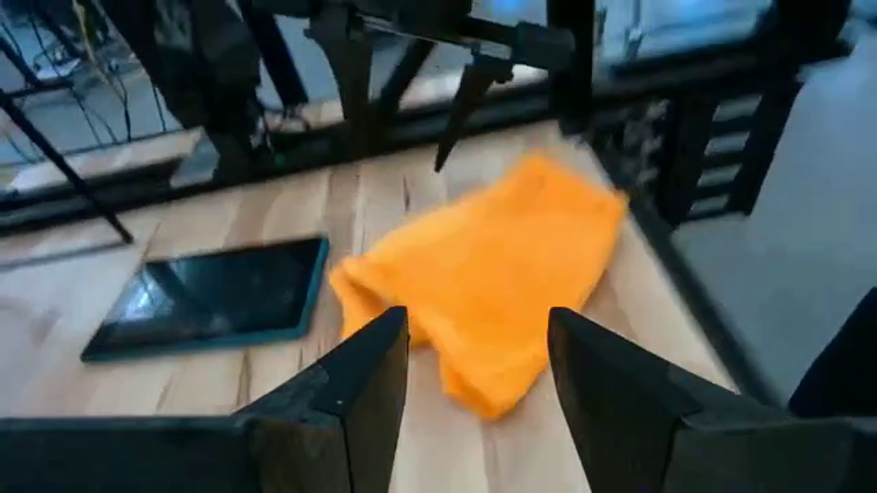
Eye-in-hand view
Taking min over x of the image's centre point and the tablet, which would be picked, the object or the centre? the object
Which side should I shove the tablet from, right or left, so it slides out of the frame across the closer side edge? right
